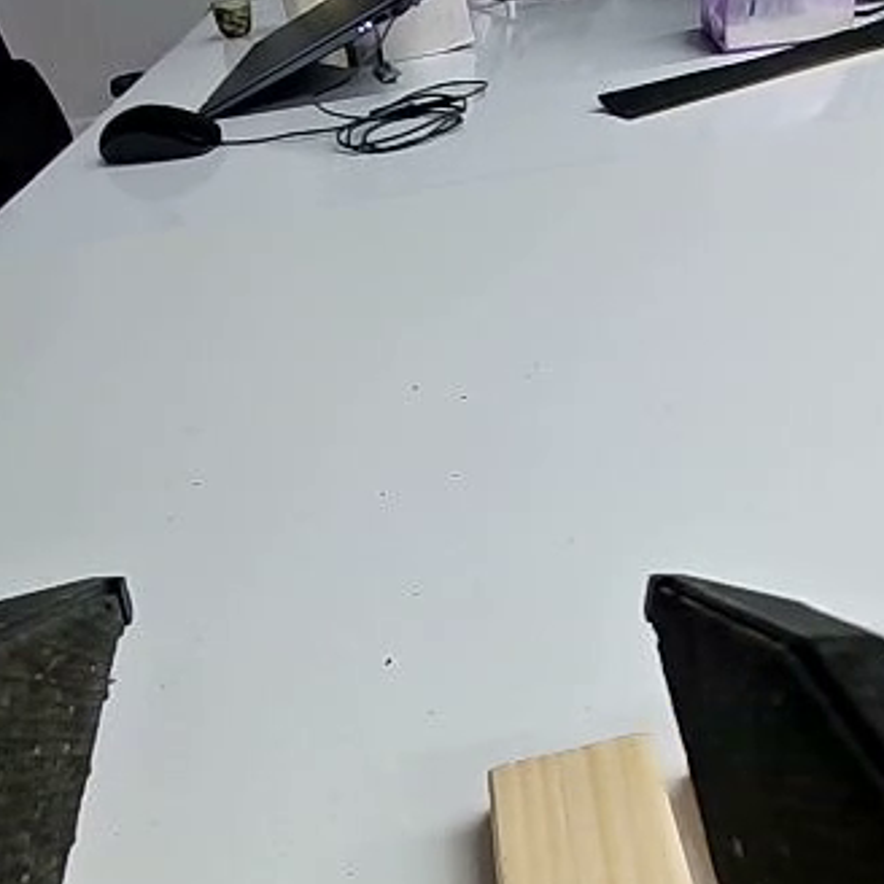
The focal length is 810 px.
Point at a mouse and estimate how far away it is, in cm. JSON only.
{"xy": [149, 133], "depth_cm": 74.4}
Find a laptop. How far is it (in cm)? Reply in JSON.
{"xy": [278, 71], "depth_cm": 79.2}
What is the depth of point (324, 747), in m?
0.213
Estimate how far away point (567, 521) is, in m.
0.265
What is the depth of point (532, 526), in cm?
26.6
